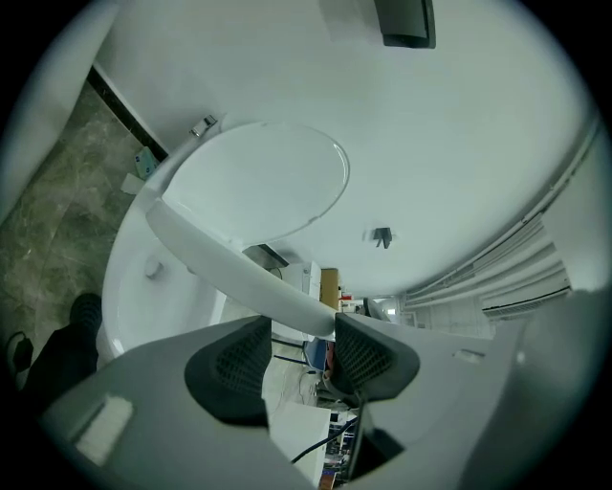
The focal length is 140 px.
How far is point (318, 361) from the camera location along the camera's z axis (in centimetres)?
122.5

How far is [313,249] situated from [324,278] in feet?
2.01

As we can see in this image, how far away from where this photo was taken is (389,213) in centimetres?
82.4

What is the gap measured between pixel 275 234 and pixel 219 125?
13.62 inches

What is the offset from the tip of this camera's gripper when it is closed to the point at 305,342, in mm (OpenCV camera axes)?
(-16, 807, 1002)

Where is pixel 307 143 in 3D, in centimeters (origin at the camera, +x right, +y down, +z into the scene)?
(0.2, -19.7, 25.0)

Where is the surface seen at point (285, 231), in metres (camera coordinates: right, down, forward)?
(-0.070, -0.041, 0.474)

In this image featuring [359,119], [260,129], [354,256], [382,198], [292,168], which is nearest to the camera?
[260,129]

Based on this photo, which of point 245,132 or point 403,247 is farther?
point 403,247

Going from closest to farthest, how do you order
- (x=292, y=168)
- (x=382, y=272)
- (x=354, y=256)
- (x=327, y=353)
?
(x=327, y=353) → (x=292, y=168) → (x=354, y=256) → (x=382, y=272)

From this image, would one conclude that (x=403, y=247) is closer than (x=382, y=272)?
Yes

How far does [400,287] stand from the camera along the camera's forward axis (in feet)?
9.60

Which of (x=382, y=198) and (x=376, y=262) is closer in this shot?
(x=382, y=198)

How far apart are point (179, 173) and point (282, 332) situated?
1.26m

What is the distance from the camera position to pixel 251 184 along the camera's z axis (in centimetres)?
31.0

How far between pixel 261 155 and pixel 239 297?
0.892 feet

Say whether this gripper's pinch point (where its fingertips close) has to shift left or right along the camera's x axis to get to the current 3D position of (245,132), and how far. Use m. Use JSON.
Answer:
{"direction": "left", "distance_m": 0.117}

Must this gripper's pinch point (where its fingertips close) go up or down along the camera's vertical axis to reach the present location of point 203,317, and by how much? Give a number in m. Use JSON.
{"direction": "down", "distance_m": 0.167}

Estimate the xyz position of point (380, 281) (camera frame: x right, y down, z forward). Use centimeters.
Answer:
(135.0, 70.8, 243.5)

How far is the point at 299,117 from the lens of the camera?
0.40 meters

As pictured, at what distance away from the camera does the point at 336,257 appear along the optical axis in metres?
1.51

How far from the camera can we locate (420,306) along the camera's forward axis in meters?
2.97

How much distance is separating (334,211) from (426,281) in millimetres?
3060

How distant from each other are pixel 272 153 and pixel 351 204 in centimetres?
61.8

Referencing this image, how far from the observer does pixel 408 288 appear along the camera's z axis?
3.10m

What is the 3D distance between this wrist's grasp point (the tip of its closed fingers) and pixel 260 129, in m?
0.29

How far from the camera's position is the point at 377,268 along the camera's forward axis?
1.75 m
